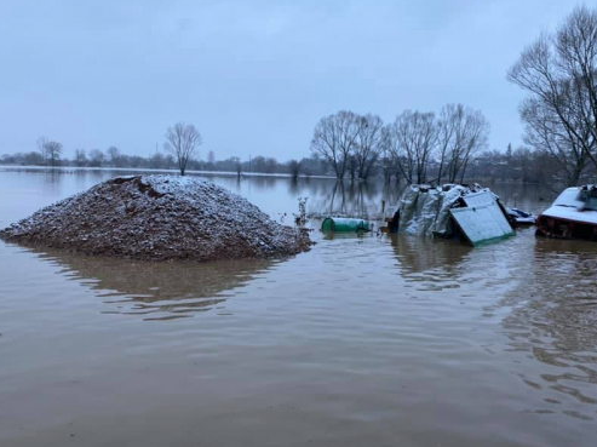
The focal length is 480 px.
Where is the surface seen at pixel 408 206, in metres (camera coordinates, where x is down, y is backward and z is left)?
(-0.64, -18.60, -4.20)

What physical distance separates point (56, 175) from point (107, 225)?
71.6 metres

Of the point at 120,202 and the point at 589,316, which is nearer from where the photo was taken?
the point at 589,316

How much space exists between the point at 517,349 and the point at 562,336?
1.01 meters

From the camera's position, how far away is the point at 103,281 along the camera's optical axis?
8933 mm

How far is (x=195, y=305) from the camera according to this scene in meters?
7.52

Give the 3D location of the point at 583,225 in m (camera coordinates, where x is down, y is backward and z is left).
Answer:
(0.09, -17.17, -9.97)

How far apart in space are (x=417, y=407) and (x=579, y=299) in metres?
5.74

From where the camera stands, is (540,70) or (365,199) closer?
(540,70)

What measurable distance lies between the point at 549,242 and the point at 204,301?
1332 centimetres

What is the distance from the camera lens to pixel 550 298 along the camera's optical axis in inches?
336

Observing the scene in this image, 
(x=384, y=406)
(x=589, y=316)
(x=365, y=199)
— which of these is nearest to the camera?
(x=384, y=406)

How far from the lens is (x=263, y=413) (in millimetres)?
4098

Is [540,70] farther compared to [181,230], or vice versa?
[540,70]

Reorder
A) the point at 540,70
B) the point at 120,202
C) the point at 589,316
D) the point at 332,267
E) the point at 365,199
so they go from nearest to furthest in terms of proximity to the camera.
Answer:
1. the point at 589,316
2. the point at 332,267
3. the point at 120,202
4. the point at 540,70
5. the point at 365,199

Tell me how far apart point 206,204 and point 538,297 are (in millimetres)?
8476

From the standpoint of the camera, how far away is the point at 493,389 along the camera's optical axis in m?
4.68

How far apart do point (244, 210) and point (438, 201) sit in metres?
7.88

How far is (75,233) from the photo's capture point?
12.6 m

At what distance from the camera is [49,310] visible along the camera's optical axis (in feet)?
23.0

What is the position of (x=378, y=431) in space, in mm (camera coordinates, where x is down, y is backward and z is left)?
(1657, -3840, -633)

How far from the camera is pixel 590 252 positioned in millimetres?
14576

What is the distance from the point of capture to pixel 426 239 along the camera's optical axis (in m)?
16.8
